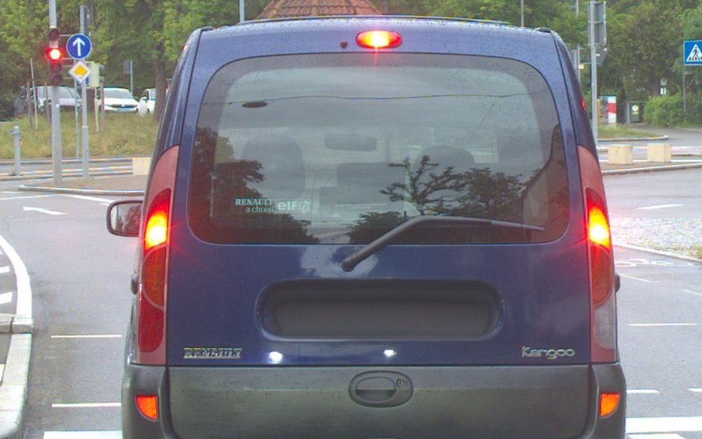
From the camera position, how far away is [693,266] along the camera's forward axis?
2353 cm

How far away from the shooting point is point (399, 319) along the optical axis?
7151mm

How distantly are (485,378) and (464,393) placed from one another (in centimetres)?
10

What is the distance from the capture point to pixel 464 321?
7.15m

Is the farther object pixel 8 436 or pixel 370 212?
pixel 8 436

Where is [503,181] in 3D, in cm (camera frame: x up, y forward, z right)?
(12, 715, 47)

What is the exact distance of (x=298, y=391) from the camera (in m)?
7.05

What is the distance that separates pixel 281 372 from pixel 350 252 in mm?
416

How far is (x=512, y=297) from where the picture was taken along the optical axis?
7.14 m

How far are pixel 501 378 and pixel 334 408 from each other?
52 cm

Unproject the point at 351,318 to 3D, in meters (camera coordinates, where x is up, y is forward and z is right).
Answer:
(-0.30, 7.16, 0.00)

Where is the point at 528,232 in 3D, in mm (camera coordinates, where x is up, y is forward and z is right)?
(-40, 7225, 553)

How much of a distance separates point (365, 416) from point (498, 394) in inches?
16.2

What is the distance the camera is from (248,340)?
7.14 m

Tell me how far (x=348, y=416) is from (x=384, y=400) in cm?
12

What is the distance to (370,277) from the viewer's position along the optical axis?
7141 millimetres

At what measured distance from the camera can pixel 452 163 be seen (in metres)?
7.16

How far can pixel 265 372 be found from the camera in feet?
23.2

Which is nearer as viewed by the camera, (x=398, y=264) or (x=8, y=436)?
(x=398, y=264)

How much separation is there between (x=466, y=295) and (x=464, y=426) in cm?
40

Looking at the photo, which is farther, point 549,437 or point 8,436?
point 8,436
